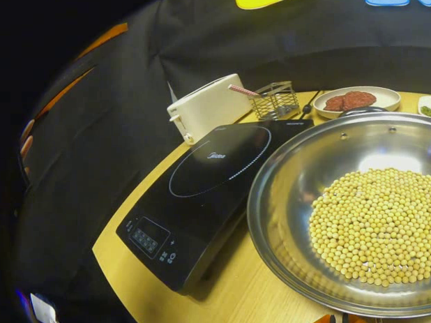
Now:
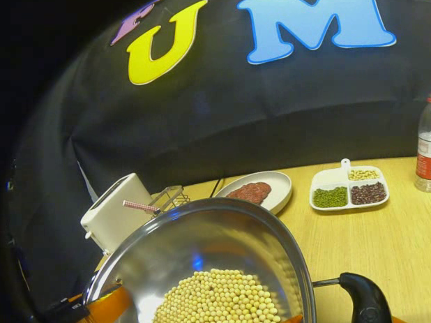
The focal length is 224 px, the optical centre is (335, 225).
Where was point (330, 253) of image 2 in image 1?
out of view
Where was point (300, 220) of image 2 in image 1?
hidden
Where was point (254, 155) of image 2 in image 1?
[363, 76]
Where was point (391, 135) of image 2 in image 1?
out of view
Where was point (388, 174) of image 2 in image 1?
out of view
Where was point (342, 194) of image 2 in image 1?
out of view
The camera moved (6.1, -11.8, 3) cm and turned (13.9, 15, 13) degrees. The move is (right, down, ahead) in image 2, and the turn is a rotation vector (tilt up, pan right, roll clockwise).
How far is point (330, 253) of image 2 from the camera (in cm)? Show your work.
Match in image 1: out of view, so can't triangulate
Depth by eye ≈ 34.5 cm
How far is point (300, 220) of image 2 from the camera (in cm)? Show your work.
Match in image 1: hidden, so can't triangulate
Depth by eye ≈ 42.2 cm
